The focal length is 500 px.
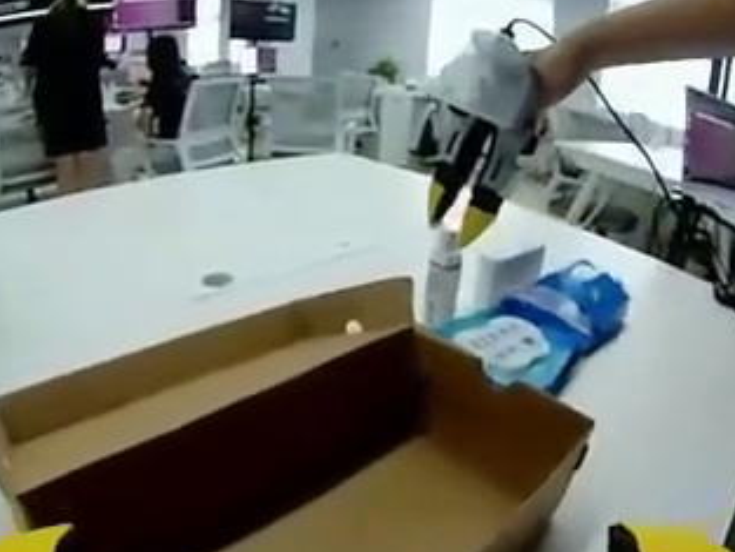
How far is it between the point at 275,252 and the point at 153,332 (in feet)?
0.813

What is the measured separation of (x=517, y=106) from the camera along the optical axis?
1.233ft

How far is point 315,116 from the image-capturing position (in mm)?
3248

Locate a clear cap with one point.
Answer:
(442, 273)

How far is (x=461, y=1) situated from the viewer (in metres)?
5.231

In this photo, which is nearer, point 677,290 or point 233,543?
point 233,543

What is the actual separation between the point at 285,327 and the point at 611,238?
7.890 feet

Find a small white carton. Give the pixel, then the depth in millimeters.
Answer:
[510, 278], 594 millimeters

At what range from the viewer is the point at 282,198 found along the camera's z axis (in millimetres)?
946

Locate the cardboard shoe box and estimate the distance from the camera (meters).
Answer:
[308,534], 0.282 meters

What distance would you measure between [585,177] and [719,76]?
1375 mm

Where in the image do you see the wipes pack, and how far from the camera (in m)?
(548, 327), 0.495 m

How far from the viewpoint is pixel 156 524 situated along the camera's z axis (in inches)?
9.37

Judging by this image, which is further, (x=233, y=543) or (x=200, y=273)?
(x=200, y=273)

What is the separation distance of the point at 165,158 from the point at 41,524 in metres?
2.797

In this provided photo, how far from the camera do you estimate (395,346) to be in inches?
13.76

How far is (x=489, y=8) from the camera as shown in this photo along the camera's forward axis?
16.520 ft

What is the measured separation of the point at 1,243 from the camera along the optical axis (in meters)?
0.684

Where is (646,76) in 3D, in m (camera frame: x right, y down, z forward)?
(2.761, -2.019, 4.076)

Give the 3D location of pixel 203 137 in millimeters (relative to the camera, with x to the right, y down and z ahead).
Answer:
(-942, -816, 2697)

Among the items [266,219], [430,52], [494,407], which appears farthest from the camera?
[430,52]
